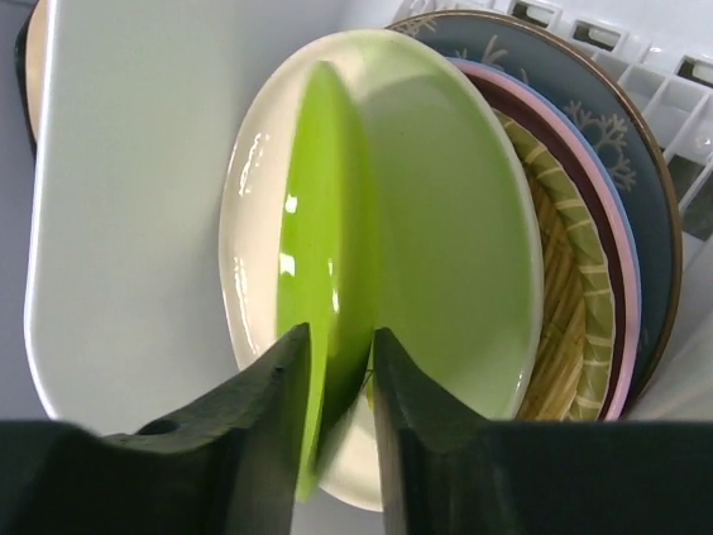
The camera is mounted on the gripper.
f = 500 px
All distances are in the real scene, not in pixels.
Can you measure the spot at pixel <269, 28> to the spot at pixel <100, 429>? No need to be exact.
It's about 23cm.
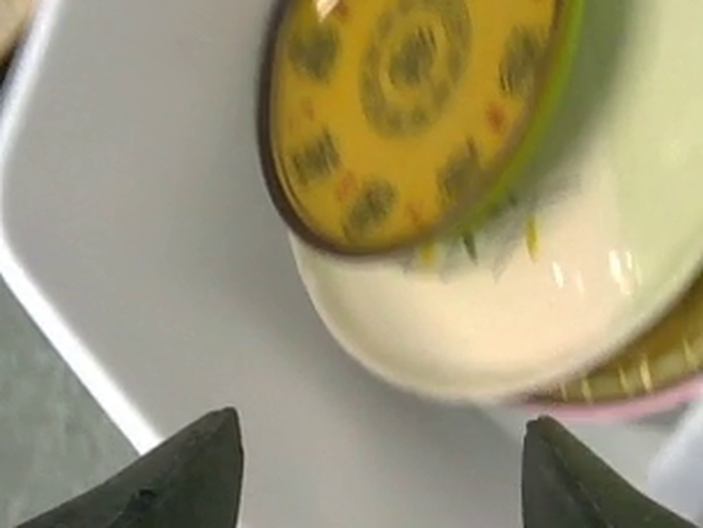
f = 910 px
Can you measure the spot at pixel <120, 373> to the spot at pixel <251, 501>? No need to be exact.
It's about 7cm.
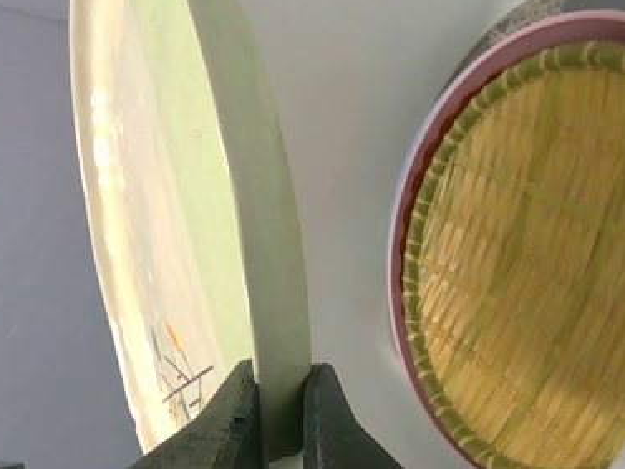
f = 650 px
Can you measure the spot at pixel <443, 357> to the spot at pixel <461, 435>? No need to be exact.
It's about 4cm.
